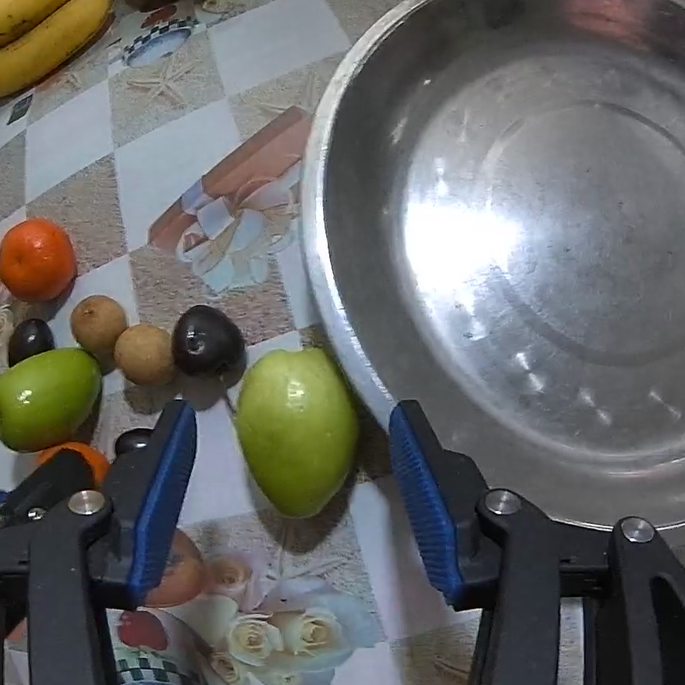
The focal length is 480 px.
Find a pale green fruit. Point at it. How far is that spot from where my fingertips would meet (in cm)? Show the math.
Where the fingertips would meet: pixel (291, 421), depth ≈ 12.9 cm
Pale green fruit: pixel (296, 420), depth ≈ 13.7 cm
Ahead = object depth − fingertip depth = 13.7 − 12.9 = 0.8 cm
Right of the fingertips ≈ 0.2 cm
Down from the fingertips ≈ 0.2 cm
Straight-line distance = √(ahead² + right² + down²) = √(0.8² + 0.2² + 0.2²) = 0.8 cm
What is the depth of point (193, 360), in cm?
16.7
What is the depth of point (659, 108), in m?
0.16
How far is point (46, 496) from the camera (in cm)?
12.7
